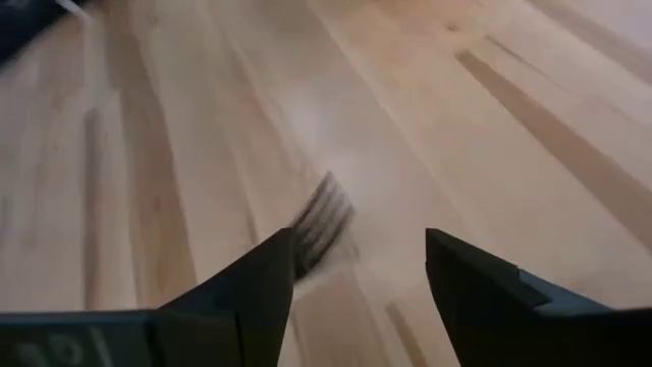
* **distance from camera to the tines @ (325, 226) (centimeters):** 17
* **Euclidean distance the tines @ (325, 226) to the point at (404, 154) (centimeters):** 5
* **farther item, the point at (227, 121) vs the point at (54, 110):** point at (54, 110)
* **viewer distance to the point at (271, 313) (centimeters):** 8
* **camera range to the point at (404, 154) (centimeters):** 16
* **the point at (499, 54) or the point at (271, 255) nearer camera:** point at (271, 255)
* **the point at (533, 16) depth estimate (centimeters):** 16
